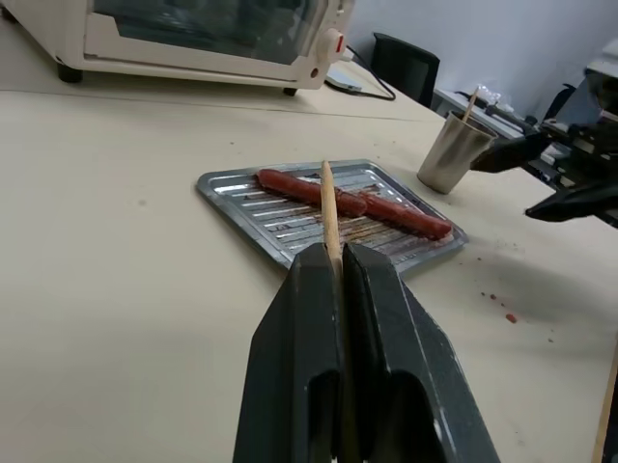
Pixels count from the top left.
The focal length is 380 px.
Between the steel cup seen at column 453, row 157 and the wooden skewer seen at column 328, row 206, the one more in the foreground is the wooden skewer.
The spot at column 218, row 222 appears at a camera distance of 0.24 m.
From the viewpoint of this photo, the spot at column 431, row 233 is 0.34 m away.
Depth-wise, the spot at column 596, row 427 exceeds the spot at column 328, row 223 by 0.12 m.
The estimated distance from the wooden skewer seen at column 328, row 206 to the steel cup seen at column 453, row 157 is 0.36 m.
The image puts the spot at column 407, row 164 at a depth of 0.50 m.
